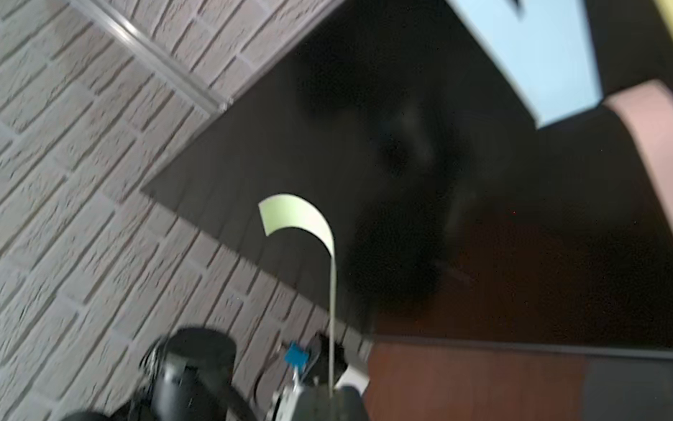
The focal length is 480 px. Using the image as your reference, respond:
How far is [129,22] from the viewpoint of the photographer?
0.869 meters

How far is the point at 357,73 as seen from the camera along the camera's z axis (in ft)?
0.814

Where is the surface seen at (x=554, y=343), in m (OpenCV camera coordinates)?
(0.192, 0.106, 0.448)

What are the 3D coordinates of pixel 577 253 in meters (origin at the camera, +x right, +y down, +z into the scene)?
(0.151, 0.023, 0.312)

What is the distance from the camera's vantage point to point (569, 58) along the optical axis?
193 millimetres

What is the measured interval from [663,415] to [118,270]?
2.555ft

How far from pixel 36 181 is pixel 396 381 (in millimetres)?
682

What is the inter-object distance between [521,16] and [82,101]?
0.868 m

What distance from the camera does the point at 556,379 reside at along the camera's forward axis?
0.635 m

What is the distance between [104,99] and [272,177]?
64.2 cm

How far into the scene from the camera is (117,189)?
864 millimetres

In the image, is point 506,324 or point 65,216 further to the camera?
point 65,216

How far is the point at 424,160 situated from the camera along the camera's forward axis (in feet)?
0.956

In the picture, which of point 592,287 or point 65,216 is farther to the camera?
point 65,216

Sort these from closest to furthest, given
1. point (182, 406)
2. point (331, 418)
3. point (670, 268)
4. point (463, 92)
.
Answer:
point (331, 418), point (463, 92), point (670, 268), point (182, 406)

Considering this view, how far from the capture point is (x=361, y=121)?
0.282 meters

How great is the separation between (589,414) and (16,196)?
0.859 m

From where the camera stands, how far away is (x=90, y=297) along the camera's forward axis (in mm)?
815

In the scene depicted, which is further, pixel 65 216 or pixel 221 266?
pixel 221 266

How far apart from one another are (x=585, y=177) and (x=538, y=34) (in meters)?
0.090

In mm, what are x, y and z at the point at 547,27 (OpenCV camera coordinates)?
(83, -68, 184)

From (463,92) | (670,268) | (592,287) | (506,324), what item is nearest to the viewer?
(463,92)

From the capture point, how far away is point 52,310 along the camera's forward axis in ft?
2.570
